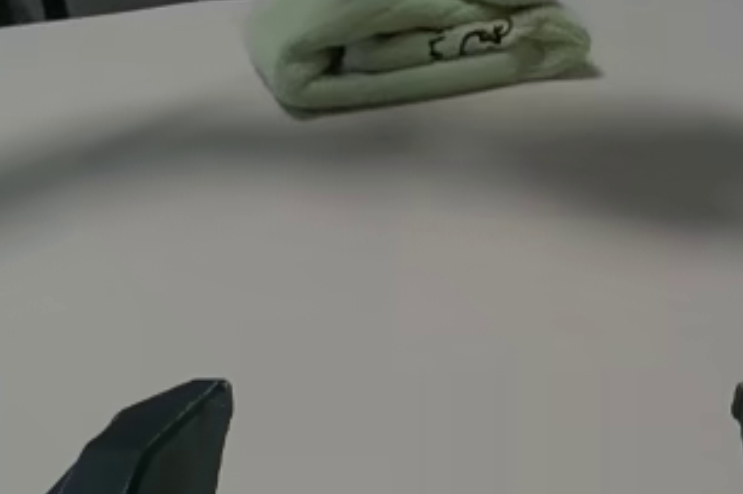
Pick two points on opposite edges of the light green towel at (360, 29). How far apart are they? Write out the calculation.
Physical span ≈ 17.2 cm
Endpoints: (247, 44), (559, 5)
Span in pixels = √((559 − 247)² + (44 − 5)²) = 314 px
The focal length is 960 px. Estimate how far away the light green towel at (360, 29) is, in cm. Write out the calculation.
Depth = focal length × physical span ÷ span in pixels = 960 × 17.2 ÷ 314 = 52.6 cm
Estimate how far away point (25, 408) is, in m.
0.278
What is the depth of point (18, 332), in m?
0.314
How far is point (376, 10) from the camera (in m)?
0.487
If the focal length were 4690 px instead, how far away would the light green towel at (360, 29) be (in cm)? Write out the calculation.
Depth = focal length × physical span ÷ span in pixels = 4690 × 17.2 ÷ 314 = 256.9 cm
